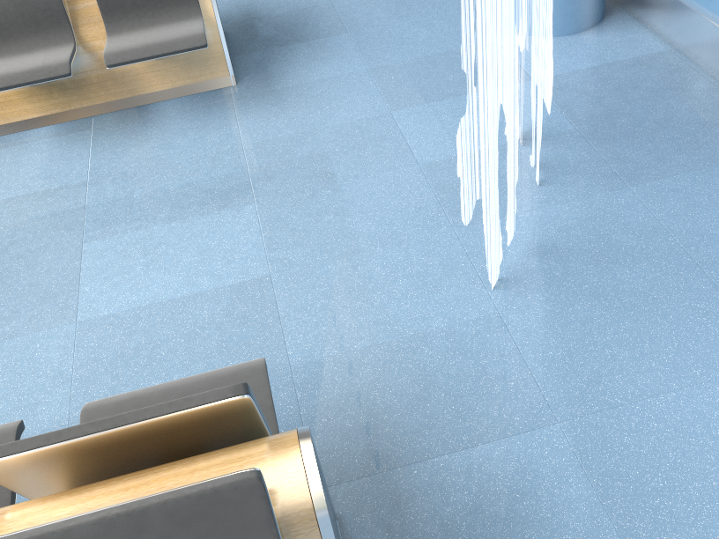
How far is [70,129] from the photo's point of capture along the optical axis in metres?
4.06

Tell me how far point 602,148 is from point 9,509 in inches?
108

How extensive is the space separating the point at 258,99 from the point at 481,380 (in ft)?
7.21

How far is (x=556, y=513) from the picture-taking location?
2.11 m

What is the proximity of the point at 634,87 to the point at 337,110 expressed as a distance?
1.44 m

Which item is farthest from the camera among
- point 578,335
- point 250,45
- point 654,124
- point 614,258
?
point 250,45

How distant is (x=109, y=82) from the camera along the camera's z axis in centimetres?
410

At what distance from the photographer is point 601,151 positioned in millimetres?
3339

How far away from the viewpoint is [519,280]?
2.80 metres

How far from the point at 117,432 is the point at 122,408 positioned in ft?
2.25

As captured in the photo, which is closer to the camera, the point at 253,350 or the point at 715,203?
the point at 253,350

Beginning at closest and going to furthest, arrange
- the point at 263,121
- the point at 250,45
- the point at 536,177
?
the point at 536,177 → the point at 263,121 → the point at 250,45

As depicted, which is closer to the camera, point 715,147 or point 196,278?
point 196,278

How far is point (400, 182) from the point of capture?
11.0ft

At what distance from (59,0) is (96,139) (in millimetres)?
704

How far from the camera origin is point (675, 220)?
2.94m

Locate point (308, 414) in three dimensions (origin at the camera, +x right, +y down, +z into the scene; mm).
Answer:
(-159, 455, 2471)

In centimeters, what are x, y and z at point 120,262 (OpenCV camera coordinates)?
(-97, -3, 317)

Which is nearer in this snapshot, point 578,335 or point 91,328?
point 578,335

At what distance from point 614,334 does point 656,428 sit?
0.38m

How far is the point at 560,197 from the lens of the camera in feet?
10.3

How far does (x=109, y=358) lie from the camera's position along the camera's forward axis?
9.08ft

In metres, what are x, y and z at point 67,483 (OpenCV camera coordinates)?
(-0.58, 0.42, 1.56)
